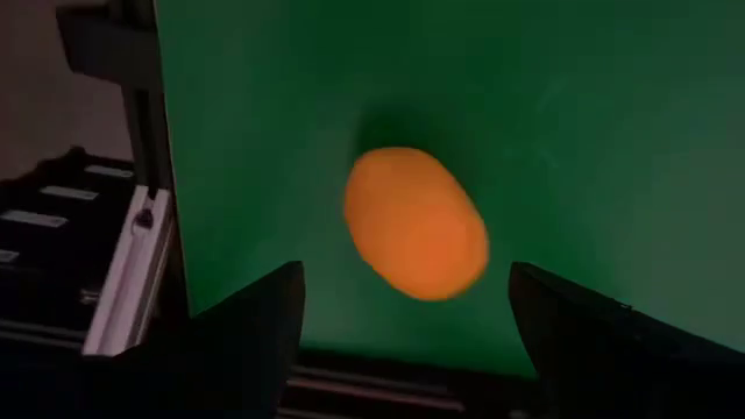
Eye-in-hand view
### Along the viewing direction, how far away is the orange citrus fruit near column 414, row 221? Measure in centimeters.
14.7

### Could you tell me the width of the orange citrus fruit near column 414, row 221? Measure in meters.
0.050

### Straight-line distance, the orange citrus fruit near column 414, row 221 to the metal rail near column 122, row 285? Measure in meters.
0.173

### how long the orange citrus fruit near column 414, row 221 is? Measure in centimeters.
7.4

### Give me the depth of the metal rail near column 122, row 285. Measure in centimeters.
21.0

